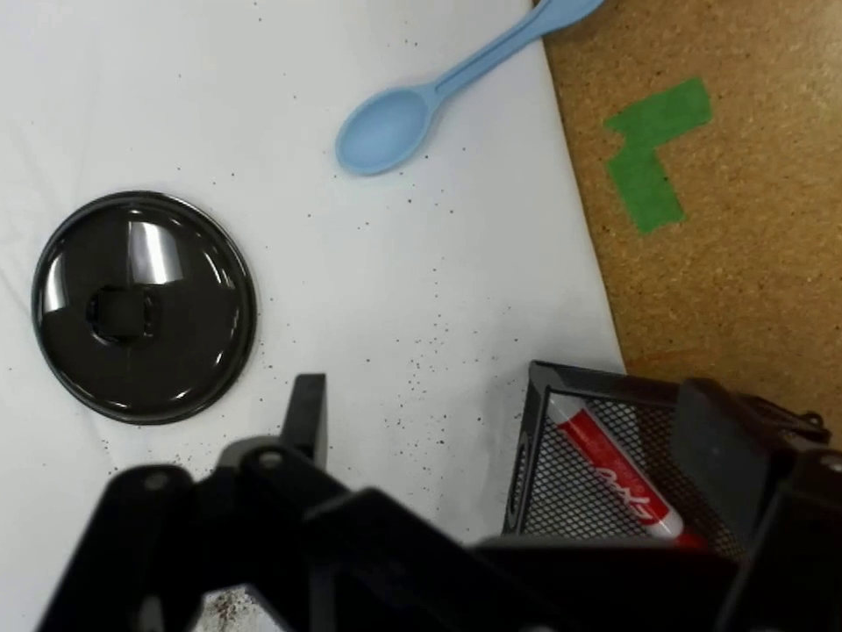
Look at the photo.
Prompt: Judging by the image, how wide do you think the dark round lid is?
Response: I'd estimate 0.12 meters.

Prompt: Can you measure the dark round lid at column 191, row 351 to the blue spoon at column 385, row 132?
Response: About 0.15 meters, straight-line.

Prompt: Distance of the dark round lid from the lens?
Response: Roughly 0.33 meters from the viewpoint.

